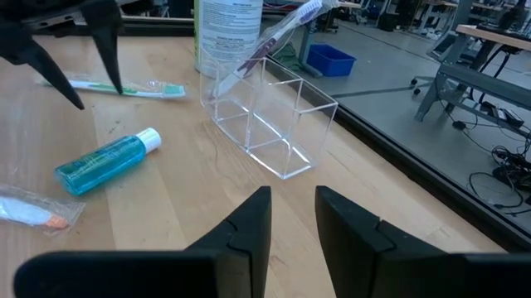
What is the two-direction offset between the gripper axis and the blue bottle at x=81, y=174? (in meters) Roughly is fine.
0.16 m to the left / 0.04 m down.
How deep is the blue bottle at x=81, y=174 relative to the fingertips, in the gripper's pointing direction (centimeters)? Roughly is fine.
Roughly 10 cm.
